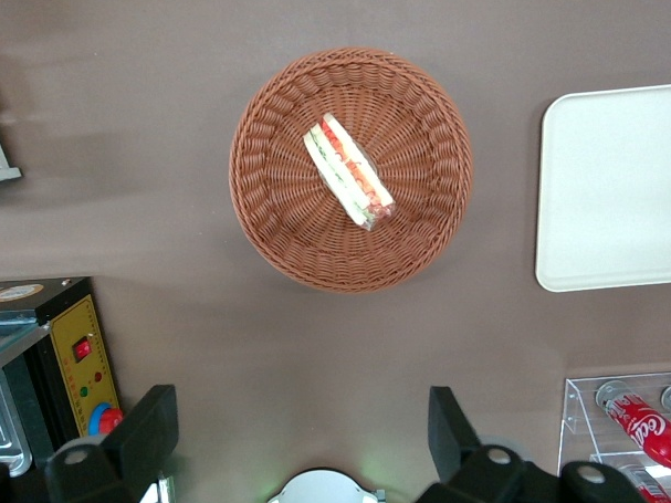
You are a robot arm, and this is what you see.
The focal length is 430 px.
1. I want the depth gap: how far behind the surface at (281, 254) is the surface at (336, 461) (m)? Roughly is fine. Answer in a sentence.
I'd say 0.14 m.
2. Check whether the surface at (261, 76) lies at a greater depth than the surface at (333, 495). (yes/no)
No.
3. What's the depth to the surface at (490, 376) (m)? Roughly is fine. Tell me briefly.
Around 0.65 m.
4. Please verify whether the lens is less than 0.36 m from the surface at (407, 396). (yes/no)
No.
